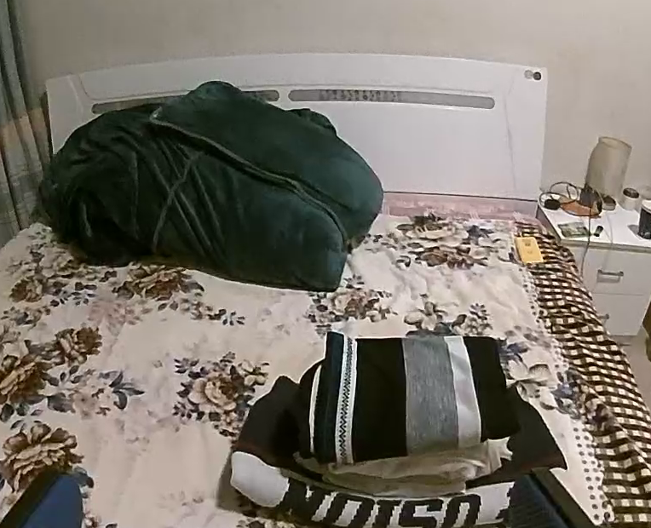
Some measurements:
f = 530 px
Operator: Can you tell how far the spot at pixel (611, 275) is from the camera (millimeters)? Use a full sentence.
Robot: The range from the camera to the spot at pixel (611, 275) is 1760 millimeters.
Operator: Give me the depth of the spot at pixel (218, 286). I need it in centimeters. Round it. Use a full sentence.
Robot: Seen from the camera, the spot at pixel (218, 286) lies at a depth of 132 centimeters.
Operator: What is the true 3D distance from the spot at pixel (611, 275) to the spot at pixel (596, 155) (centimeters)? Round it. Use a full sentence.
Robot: A string stretched from the spot at pixel (611, 275) to the spot at pixel (596, 155) would measure 47 centimeters.
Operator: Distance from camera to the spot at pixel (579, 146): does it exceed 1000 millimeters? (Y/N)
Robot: Y.
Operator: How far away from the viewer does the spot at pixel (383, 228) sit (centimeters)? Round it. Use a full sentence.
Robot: The camera is separated from the spot at pixel (383, 228) by 163 centimeters.
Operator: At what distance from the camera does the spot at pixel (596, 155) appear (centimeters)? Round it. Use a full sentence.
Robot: Relative to the camera, the spot at pixel (596, 155) sits at a depth of 186 centimeters.
